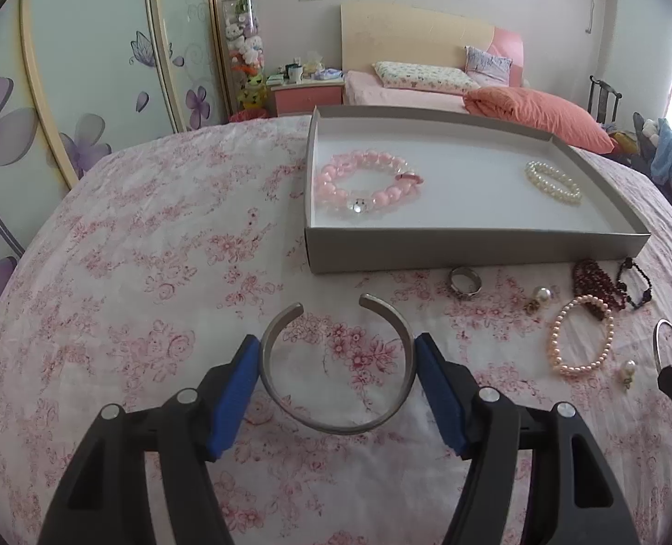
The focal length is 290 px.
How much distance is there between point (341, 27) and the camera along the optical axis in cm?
140.9

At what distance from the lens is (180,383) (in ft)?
0.398

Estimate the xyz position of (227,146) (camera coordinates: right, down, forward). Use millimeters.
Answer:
(-125, -144, 289)

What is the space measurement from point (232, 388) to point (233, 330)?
0.067 meters

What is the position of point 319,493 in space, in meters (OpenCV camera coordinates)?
(-0.007, 0.091, 0.091)

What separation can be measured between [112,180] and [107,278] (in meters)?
0.201

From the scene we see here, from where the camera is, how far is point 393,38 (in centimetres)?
147.0

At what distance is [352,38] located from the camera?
1474 millimetres

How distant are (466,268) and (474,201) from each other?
8.1 cm

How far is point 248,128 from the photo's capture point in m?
0.322

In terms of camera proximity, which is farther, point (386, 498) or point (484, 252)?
point (484, 252)

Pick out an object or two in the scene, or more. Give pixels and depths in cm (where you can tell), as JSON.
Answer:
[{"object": "pink bead bracelet", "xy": [367, 185]}, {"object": "open silver cuff bangle", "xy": [336, 424]}, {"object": "grey tray", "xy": [479, 250], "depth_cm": 15.2}, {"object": "white pearl bracelet", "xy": [553, 182]}]

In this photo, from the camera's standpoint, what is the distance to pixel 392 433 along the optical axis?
0.108m

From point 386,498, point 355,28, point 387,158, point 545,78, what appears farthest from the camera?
point 545,78

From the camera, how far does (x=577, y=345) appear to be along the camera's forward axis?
125 mm

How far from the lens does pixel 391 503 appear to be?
87 millimetres

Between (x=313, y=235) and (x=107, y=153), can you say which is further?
(x=107, y=153)

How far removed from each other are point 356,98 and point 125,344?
1.545 metres
